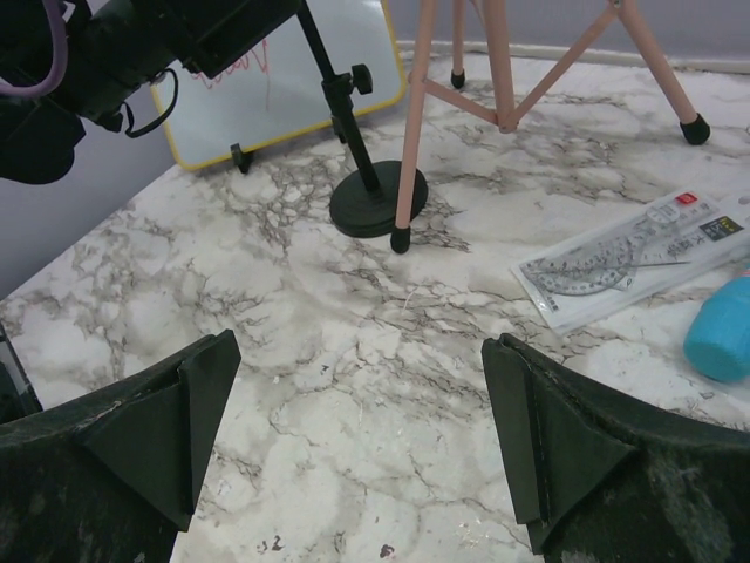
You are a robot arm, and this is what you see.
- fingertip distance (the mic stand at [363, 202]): 0.362 m
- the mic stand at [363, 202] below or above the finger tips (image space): above
